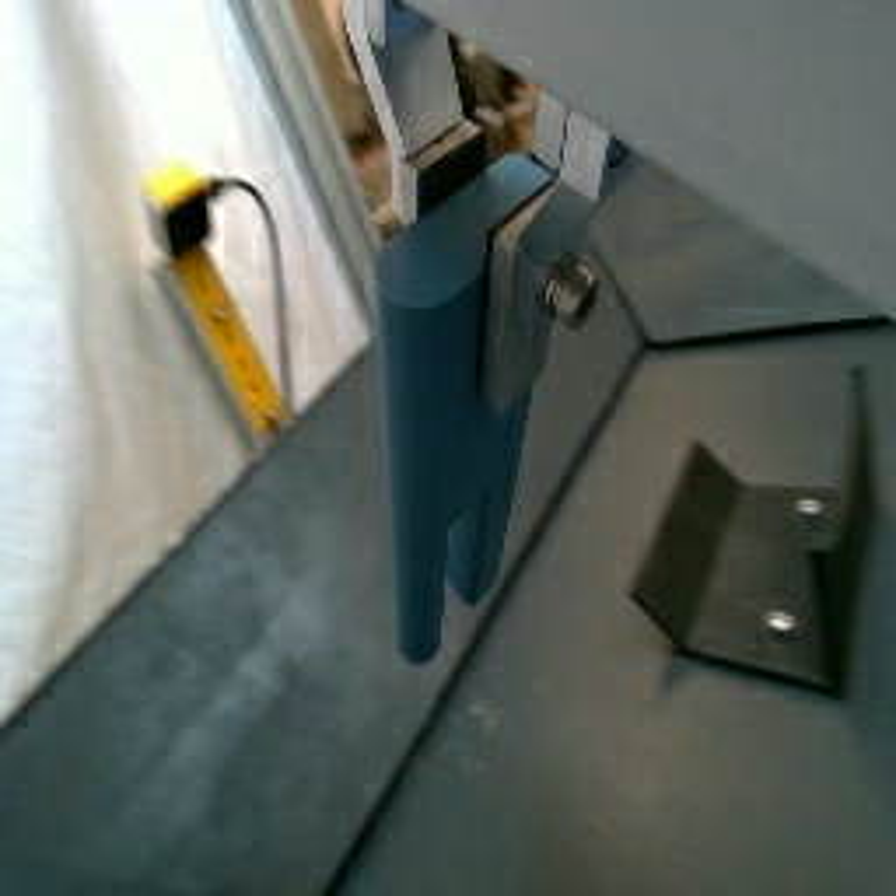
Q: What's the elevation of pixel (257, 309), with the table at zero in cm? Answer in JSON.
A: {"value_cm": 21.3}
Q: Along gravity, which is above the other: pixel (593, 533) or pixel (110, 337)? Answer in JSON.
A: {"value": "pixel (110, 337)"}
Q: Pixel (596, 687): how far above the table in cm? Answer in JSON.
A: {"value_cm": 0.0}
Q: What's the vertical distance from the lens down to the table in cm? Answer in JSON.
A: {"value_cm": 27.5}
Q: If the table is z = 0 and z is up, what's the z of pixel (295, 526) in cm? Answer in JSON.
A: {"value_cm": 11.1}
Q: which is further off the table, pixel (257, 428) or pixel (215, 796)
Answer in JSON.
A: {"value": "pixel (257, 428)"}
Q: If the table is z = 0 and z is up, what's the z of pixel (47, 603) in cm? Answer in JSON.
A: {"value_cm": 16.5}
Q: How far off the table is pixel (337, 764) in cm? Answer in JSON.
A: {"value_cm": 3.1}
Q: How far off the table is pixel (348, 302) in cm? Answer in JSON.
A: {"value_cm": 16.6}
